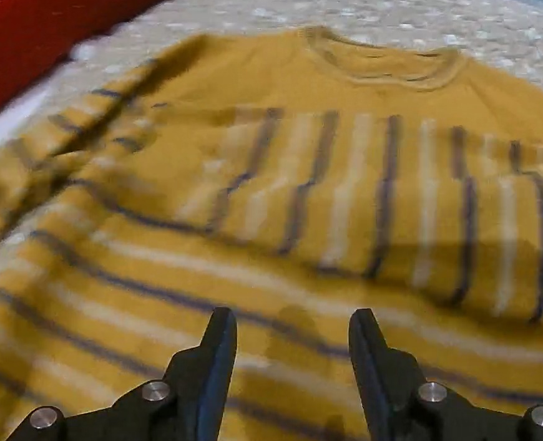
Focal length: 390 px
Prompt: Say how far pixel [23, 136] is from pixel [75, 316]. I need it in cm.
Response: 18.0

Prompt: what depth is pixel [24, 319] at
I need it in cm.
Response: 18.0

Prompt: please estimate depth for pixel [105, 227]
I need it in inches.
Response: 8.8

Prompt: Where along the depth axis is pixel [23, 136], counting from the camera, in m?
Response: 0.274

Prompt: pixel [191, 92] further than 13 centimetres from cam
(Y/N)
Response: Y

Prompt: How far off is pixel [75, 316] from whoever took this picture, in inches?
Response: 7.6

